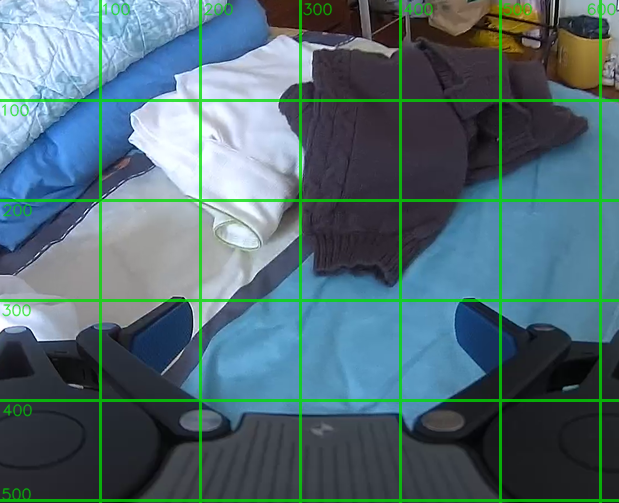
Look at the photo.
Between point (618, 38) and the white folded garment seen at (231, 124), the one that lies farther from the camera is point (618, 38).
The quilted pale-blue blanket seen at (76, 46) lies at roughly 47.3 centimetres from the camera.
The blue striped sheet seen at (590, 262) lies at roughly 34.6 centimetres from the camera.
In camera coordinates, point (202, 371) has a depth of 36.0 centimetres.
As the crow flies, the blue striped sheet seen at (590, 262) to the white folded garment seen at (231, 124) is 43.7 centimetres.
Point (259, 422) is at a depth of 6.4 centimetres.
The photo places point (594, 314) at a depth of 30.9 centimetres.
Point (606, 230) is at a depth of 36.3 centimetres.
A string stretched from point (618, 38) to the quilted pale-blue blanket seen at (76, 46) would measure 195.4 centimetres.
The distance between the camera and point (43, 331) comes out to 28.9 centimetres.
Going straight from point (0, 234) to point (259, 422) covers 67.9 centimetres.
